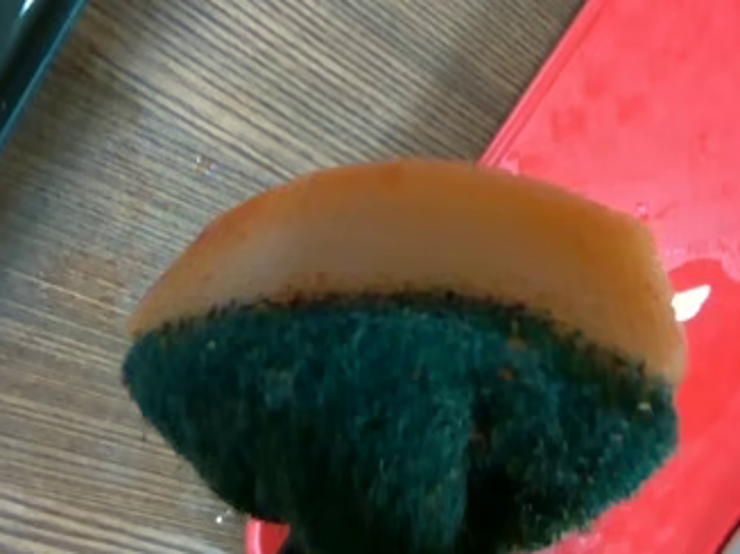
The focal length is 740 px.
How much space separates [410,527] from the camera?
69 mm

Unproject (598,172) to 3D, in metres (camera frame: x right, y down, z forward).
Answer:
(0.075, -0.034, 0.237)

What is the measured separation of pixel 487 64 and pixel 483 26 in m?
0.011

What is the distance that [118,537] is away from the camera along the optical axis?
0.775 feet

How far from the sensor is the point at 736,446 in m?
0.306

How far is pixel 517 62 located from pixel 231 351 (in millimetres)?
173

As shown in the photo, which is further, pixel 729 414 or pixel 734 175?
pixel 729 414

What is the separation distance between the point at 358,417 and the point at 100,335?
160mm

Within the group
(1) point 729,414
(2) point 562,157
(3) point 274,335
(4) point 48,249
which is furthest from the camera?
(1) point 729,414

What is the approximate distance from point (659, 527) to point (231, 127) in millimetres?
243

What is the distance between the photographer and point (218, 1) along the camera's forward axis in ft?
0.615

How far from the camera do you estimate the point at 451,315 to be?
0.066 m

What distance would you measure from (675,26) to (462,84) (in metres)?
0.074

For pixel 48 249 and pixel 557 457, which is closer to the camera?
pixel 557 457

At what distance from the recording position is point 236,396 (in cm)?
7.3

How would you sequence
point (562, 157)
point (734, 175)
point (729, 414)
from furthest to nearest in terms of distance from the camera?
point (729, 414) > point (734, 175) > point (562, 157)

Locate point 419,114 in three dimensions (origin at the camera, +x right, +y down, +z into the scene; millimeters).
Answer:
(15, -48, 215)

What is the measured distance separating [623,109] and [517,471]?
0.614 feet

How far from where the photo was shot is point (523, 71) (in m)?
0.220

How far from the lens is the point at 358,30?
20.1cm

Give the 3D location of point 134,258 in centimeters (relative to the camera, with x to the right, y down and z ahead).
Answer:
(-6.5, -0.5, 20.5)

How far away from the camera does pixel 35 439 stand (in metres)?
0.216
